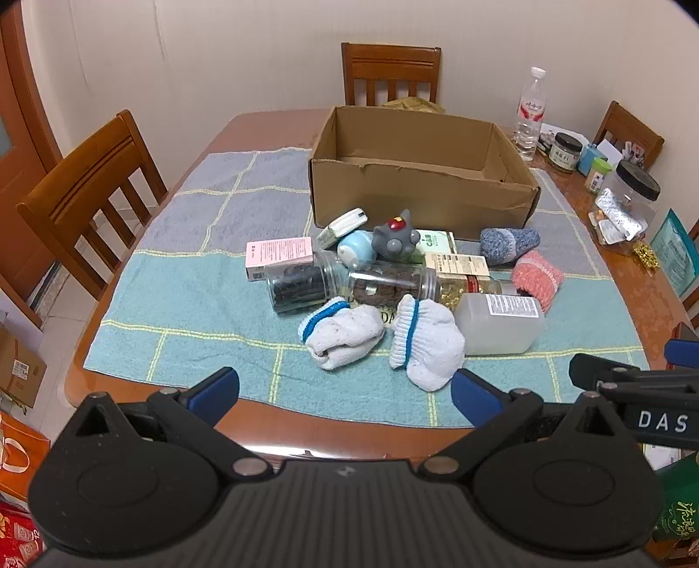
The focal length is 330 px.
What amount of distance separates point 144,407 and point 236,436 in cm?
19.8

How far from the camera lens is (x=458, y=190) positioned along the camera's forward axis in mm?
348

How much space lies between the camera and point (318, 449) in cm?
25.2

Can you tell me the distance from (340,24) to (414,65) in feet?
1.053

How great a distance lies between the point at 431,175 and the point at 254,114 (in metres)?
0.620

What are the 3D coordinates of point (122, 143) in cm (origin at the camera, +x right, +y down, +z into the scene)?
(-52.2, -35.1, 56.7)

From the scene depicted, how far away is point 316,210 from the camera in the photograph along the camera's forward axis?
406 mm

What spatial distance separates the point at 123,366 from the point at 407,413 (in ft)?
0.994

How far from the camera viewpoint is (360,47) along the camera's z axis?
0.926 metres

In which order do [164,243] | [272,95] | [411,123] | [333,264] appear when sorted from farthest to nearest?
[272,95] → [411,123] → [164,243] → [333,264]

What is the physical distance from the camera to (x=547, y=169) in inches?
22.64

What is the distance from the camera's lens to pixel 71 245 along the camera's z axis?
0.448 m

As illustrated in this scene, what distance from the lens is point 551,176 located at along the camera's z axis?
0.557m

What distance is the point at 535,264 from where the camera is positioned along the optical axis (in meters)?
0.341

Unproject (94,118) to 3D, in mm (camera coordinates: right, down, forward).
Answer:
(-1292, -902, 1103)

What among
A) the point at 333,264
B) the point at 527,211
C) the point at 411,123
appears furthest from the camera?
the point at 411,123

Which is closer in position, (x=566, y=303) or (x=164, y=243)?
(x=566, y=303)

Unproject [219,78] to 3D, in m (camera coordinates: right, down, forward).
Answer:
(-0.522, -0.888, 1.051)

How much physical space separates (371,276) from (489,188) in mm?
178

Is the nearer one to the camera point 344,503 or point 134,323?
point 344,503

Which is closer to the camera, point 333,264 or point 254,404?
point 254,404

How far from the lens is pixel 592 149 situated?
20.69 inches

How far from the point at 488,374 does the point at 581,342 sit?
0.141m
